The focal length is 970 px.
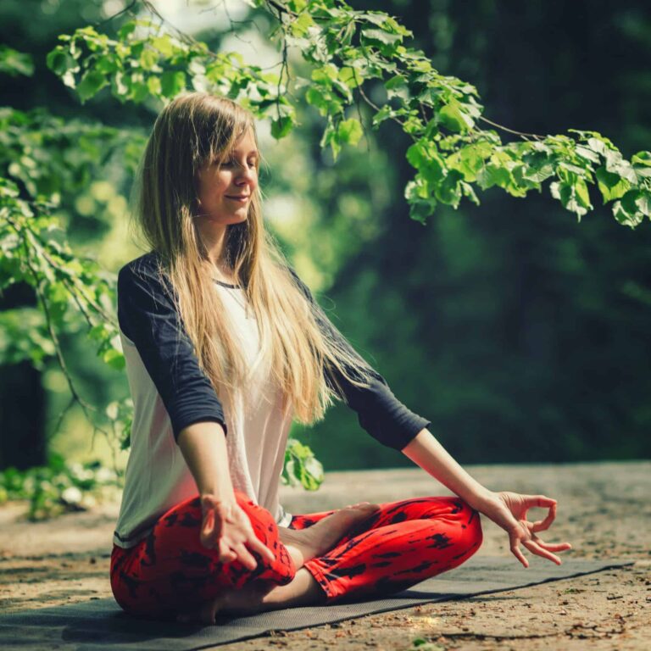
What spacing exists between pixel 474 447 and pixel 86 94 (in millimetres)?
11682

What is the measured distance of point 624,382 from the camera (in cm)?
1417

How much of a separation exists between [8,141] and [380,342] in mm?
14008

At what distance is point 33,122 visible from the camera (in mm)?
5551

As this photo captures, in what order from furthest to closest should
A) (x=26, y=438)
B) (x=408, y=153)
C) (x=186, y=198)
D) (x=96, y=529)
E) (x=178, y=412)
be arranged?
(x=26, y=438) > (x=96, y=529) > (x=408, y=153) > (x=186, y=198) > (x=178, y=412)

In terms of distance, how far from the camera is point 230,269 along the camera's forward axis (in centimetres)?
313

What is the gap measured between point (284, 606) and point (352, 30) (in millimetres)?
1933

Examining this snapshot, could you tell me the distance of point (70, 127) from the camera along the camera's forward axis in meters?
5.76

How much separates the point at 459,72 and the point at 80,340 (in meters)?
6.88

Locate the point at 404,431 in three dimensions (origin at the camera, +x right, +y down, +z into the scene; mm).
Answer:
(256, 340, 3129)

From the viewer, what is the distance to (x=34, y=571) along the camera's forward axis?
450 cm

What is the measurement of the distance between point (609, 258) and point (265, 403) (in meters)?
11.5

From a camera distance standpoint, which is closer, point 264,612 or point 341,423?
point 264,612

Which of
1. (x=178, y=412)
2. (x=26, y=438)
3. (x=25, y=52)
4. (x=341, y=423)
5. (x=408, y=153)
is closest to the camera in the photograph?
(x=178, y=412)

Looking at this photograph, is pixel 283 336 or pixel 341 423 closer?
pixel 283 336

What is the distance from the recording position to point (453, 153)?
12.1ft

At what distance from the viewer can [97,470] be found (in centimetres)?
762

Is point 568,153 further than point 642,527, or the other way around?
point 642,527

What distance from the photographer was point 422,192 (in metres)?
3.71

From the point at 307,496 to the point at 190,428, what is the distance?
518cm

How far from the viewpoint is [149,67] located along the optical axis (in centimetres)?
453

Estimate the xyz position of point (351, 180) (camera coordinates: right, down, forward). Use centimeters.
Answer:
(60, -335, 2236)

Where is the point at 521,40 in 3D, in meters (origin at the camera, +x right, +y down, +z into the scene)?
(2.79, -4.05, 13.79)
